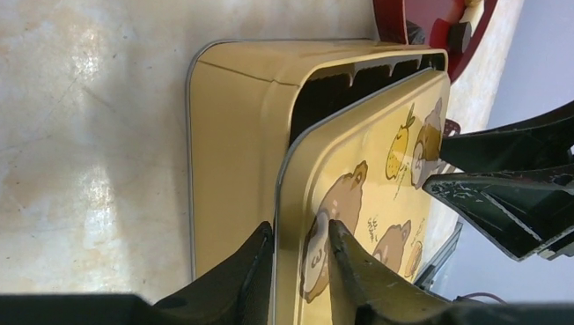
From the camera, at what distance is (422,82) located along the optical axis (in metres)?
0.214

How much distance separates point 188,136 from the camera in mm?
180

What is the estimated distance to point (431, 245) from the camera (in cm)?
71.7

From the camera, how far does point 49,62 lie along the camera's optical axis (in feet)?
0.416

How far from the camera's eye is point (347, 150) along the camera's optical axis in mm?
143

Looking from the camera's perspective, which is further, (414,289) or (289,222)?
(289,222)

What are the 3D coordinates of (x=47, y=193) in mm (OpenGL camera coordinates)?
(-86, -11, -138)

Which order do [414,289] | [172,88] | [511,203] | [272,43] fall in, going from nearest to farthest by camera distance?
[414,289] < [172,88] < [272,43] < [511,203]

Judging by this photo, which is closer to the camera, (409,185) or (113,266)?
(113,266)

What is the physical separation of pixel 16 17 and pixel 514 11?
771 millimetres

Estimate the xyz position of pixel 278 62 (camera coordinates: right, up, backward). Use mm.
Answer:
(-3, 38, -147)

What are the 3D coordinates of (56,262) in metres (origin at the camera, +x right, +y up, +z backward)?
(-0.089, -0.039, -0.147)

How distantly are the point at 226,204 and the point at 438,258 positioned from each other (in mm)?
754

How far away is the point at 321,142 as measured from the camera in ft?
0.437

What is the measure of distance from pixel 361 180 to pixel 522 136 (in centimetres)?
16.1

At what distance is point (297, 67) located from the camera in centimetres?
14.3

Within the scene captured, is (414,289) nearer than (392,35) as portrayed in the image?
Yes

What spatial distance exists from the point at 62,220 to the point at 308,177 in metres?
0.095

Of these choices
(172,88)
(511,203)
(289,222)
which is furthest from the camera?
(511,203)

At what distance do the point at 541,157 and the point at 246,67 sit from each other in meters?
0.223

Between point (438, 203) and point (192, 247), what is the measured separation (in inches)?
21.35

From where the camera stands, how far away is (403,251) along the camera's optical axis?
0.886ft

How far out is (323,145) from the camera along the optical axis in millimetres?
132
